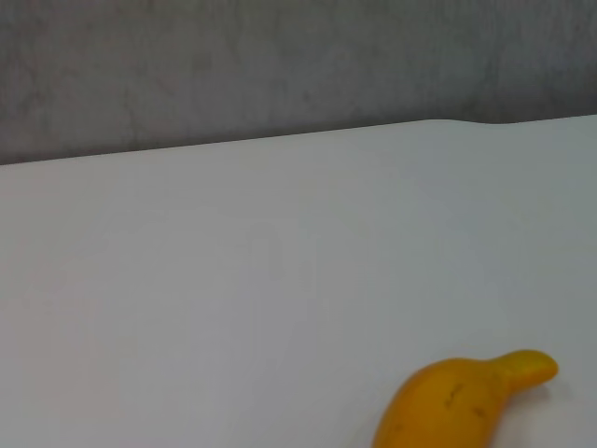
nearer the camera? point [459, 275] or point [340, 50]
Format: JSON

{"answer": "point [459, 275]"}

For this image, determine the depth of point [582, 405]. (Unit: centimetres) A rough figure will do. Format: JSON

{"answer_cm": 25}

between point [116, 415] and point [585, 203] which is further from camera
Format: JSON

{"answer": "point [585, 203]"}

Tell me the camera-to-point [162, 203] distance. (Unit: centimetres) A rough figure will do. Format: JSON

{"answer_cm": 39}

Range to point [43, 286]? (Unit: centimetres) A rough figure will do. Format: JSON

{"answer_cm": 33}

